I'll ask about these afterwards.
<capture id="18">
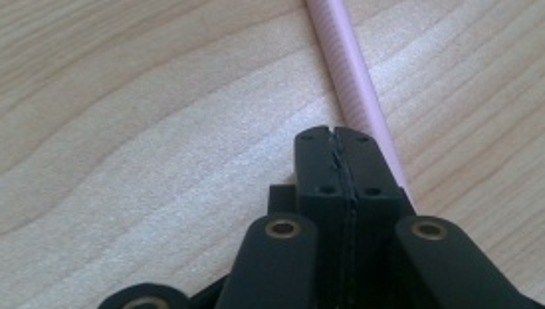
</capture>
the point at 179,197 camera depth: 11.1 cm.
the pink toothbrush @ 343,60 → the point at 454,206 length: 5.1 cm.
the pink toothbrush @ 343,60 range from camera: 12.1 cm.
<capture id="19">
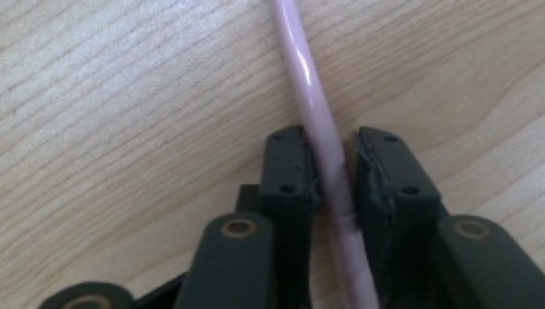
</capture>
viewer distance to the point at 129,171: 11.2 cm.
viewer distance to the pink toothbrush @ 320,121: 9.5 cm.
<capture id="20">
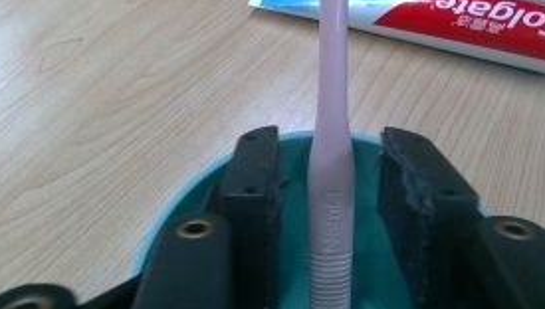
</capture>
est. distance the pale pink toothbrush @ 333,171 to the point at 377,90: 16.5 cm.
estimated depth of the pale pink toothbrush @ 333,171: 9.4 cm.
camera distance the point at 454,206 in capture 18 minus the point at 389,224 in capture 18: 3.7 cm.
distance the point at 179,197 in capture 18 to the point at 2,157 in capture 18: 4.4 cm.
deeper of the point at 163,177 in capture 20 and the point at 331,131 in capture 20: The point at 163,177 in capture 20.
